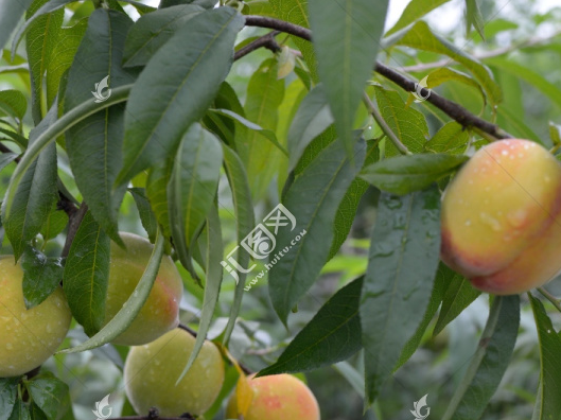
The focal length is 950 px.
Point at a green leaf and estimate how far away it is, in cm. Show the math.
Pixel: (100, 125)
Edges: (98, 221), (102, 9)
Span in the image = √((102 − 98)² + (221 − 9)²) = 212 px
Real span ≈ 8.8 cm
Depth = focal length × real span ÷ span in the image = 950 × 8.8 ÷ 212 = 39.4 cm
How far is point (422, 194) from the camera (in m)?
0.379
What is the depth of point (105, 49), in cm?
39.9
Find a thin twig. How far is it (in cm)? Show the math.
Pixel: (396, 79)
Edges: (249, 15), (510, 136)
Span in the image = √((510 − 249)² + (136 − 15)²) = 288 px
Real span ≈ 12.5 cm
Depth = focal length × real span ÷ span in the image = 950 × 12.5 ÷ 288 = 41.2 cm
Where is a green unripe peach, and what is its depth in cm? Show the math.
Pixel: (511, 217)
Edges: (479, 289), (543, 147)
Span in the image = √((543 − 479)² + (289 − 147)²) = 156 px
Real span ≈ 6.1 cm
Depth = focal length × real span ÷ span in the image = 950 × 6.1 ÷ 156 = 37.1 cm
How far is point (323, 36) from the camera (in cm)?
33.3
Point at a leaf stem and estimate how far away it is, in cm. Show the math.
Pixel: (384, 124)
Edges: (363, 93), (405, 153)
Span in the image = √((405 − 363)² + (153 − 93)²) = 73 px
Real span ≈ 3.1 cm
Depth = focal length × real span ÷ span in the image = 950 × 3.1 ÷ 73 = 40.3 cm
